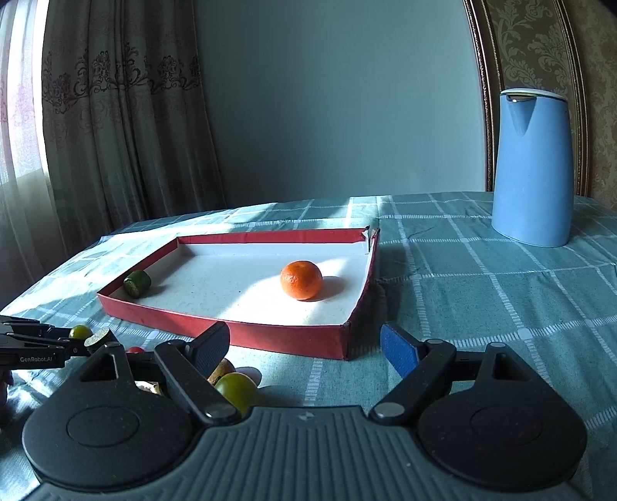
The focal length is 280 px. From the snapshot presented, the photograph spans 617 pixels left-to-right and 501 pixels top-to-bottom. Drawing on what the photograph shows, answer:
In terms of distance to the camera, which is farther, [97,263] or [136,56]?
[136,56]

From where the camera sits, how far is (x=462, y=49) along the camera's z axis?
0.700 m

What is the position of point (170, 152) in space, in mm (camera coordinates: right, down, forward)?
(-616, -475, 1162)

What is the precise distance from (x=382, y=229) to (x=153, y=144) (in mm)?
1009

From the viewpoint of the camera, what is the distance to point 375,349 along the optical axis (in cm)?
21.8

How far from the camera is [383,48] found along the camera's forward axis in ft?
2.736

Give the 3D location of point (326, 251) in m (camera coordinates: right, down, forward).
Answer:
(0.027, -0.007, 0.378)

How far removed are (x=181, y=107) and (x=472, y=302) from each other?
137.2 centimetres

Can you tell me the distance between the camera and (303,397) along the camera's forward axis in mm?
186

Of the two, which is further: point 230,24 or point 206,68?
point 206,68

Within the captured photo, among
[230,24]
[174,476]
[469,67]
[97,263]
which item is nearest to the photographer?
[174,476]

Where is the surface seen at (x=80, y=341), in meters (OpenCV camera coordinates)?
(-0.232, 0.088, 0.222)

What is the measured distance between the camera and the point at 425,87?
2.749ft

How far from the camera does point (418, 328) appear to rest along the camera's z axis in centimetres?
22.6

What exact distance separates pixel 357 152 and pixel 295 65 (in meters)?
0.457

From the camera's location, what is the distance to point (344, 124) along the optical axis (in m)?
1.040

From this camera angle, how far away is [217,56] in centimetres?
111.0

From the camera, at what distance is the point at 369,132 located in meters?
1.014

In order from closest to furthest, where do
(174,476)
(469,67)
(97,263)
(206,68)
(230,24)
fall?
(174,476), (97,263), (469,67), (230,24), (206,68)

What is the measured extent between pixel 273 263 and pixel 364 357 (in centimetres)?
20.2

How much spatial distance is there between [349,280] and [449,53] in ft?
3.153

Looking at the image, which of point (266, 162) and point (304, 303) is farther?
point (266, 162)

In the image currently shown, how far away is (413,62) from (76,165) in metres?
1.286
